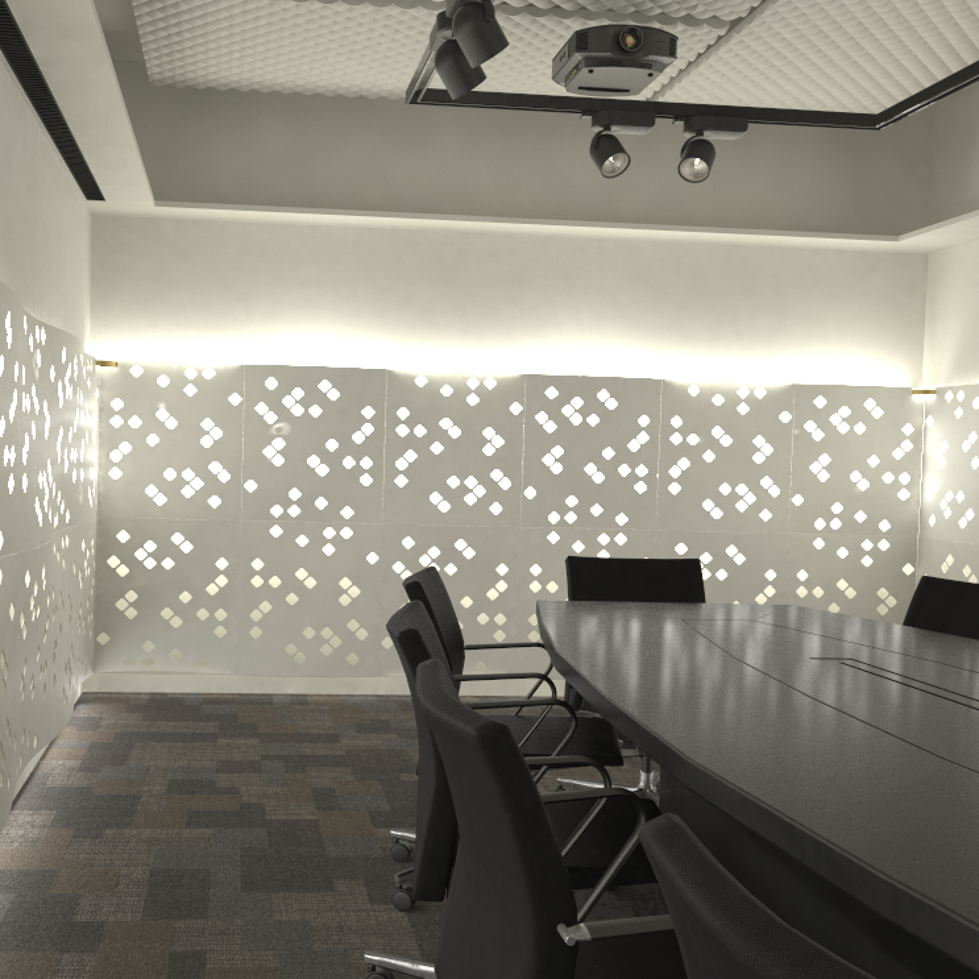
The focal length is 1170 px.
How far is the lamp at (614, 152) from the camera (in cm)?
343.4
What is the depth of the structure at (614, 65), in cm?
375.1
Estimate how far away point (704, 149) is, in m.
3.410
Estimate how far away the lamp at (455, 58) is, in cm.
274.6
